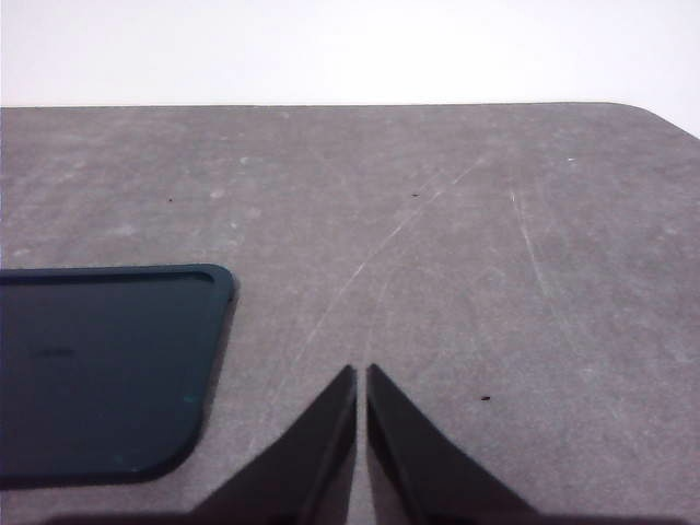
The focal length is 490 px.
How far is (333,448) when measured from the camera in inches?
3.16

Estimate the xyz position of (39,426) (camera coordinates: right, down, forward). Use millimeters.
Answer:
(-156, 81, 242)

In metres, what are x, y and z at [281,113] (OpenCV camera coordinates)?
(-0.105, -0.203, 0.676)

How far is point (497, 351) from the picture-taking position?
11.75 inches

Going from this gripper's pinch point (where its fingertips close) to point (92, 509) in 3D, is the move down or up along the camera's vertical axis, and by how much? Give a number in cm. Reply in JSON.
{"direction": "down", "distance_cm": 7.7}

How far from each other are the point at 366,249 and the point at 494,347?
133 millimetres

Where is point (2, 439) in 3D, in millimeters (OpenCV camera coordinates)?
(-170, 85, 235)

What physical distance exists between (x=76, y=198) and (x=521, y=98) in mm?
579

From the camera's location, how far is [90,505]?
0.700ft

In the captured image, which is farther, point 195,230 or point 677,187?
point 677,187

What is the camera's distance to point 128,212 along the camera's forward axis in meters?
0.43

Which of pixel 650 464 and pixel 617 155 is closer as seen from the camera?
pixel 650 464

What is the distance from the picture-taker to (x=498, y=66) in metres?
0.68

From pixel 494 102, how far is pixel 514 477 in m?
0.59

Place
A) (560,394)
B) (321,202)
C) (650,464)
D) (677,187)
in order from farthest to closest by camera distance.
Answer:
(677,187)
(321,202)
(560,394)
(650,464)

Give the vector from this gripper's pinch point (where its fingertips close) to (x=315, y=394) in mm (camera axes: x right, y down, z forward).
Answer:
(-24, 43, 145)

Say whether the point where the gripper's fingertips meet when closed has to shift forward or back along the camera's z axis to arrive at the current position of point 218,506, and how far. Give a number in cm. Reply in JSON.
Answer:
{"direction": "back", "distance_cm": 5.7}

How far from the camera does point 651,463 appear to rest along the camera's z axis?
237 millimetres

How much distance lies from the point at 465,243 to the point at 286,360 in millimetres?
187

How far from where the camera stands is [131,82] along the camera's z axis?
0.67 m

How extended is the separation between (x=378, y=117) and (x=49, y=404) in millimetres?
531

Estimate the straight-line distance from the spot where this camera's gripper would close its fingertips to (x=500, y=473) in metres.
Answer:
0.14

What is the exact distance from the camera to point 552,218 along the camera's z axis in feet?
1.45

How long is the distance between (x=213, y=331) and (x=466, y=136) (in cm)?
43.5

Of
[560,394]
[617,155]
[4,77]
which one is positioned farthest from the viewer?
[4,77]

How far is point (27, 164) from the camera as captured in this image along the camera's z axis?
1.689 feet

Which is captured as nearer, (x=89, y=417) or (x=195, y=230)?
(x=89, y=417)
